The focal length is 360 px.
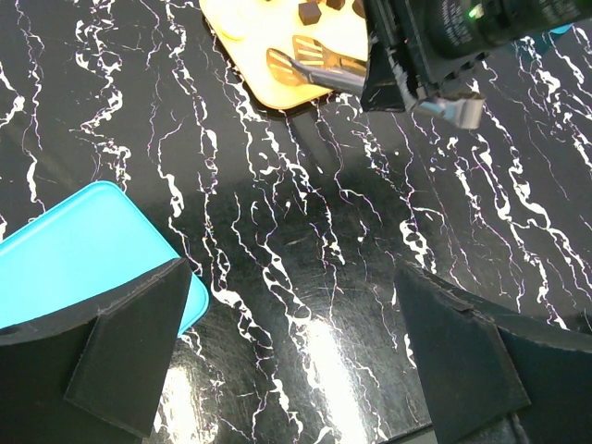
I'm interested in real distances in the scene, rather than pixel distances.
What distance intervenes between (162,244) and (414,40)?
29.4 cm

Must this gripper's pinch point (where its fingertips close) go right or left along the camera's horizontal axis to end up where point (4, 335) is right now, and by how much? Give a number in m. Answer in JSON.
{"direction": "left", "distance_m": 0.055}

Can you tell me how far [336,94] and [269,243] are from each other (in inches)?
8.72

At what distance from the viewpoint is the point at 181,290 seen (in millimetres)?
141

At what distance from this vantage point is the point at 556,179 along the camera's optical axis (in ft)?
1.527

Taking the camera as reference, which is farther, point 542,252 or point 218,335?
point 542,252

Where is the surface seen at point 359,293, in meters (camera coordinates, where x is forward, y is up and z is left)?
(0.385, -0.073, -0.066)

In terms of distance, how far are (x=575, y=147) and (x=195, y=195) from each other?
0.507m

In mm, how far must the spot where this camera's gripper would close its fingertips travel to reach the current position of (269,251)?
242

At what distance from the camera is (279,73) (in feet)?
1.514

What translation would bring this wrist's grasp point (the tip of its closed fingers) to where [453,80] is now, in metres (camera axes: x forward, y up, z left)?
(0.132, 0.133, -0.125)

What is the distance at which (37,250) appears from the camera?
0.358 meters

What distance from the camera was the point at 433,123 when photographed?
472 mm

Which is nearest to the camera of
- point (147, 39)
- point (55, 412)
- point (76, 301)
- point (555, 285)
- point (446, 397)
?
point (55, 412)

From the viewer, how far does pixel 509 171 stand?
0.461 metres

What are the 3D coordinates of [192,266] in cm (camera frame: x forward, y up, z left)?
(37.4, -4.3, 10.8)

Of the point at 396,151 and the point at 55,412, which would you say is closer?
the point at 55,412

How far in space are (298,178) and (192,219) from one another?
12.8 centimetres

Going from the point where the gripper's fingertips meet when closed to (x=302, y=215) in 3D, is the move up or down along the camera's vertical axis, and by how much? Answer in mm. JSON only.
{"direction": "up", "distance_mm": 30}

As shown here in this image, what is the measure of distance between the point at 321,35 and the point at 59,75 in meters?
0.338

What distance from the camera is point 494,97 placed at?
50.0 cm

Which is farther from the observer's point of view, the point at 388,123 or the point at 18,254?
the point at 388,123

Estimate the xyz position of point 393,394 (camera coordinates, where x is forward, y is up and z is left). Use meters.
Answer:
(0.355, -0.168, -0.095)

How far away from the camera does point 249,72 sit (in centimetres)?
45.9

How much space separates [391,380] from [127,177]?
0.354m

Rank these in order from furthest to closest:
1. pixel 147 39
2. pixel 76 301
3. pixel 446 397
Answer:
pixel 147 39
pixel 76 301
pixel 446 397

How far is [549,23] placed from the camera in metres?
0.203
